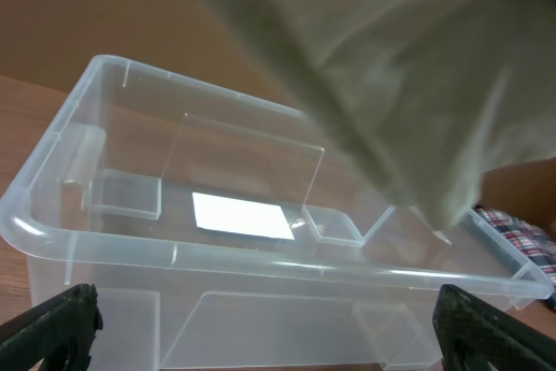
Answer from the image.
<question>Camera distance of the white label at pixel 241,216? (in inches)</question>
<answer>16.8 in</answer>
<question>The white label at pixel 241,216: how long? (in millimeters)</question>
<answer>121 mm</answer>
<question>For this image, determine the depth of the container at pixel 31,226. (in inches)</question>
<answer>5.7 in</answer>
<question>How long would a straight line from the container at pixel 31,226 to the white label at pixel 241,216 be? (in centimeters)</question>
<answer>29.1 cm</answer>
